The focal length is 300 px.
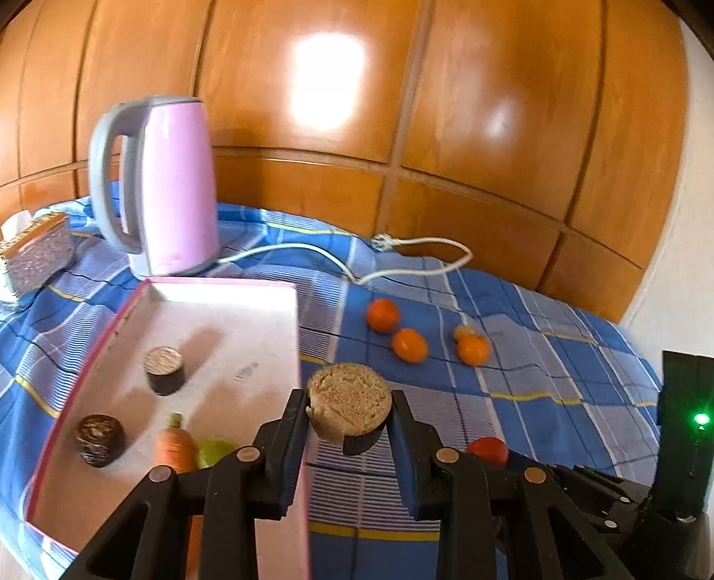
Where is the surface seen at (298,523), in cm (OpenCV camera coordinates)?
(-3.5, 14.2, 13.8)

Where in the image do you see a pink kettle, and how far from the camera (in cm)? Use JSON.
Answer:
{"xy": [175, 186], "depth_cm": 29.4}

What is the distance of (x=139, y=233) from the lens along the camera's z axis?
290 millimetres

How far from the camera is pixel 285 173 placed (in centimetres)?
49.7

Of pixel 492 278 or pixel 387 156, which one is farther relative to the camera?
pixel 492 278

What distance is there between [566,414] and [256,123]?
650 mm

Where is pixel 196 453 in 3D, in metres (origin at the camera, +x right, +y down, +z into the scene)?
(-0.101, 0.101, 0.146)

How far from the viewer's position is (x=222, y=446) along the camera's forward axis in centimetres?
14.9

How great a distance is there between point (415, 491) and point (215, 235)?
16.22 inches

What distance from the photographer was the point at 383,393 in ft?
0.353

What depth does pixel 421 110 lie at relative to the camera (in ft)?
1.437

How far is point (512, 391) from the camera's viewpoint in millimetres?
299

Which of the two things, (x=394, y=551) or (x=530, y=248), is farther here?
(x=530, y=248)

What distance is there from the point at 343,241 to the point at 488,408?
36.0 cm

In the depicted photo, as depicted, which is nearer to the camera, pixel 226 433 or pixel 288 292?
pixel 226 433

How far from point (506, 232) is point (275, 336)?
48.5cm

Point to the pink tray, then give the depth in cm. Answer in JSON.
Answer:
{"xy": [233, 293], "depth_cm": 32.0}

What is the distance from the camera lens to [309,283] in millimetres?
384

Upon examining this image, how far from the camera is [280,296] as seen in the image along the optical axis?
325 millimetres
